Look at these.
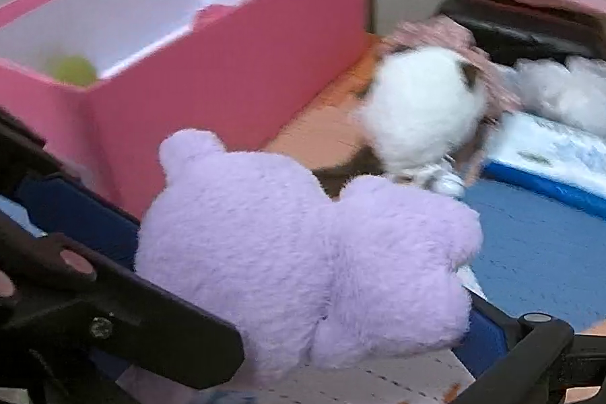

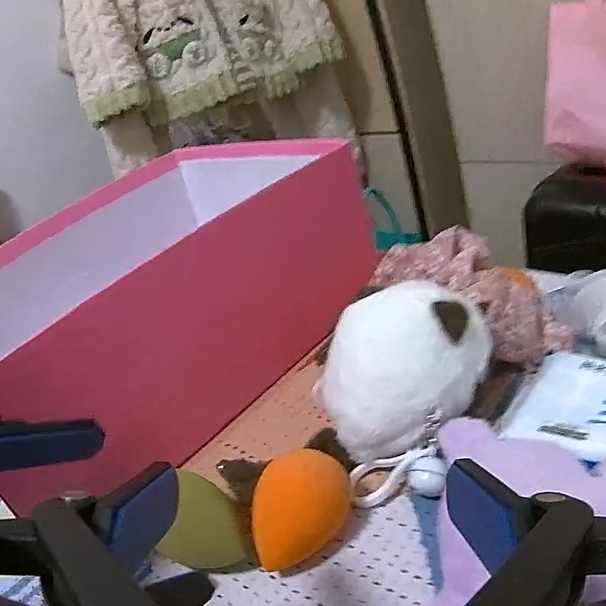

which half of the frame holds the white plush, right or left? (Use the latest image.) right
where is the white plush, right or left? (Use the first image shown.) right
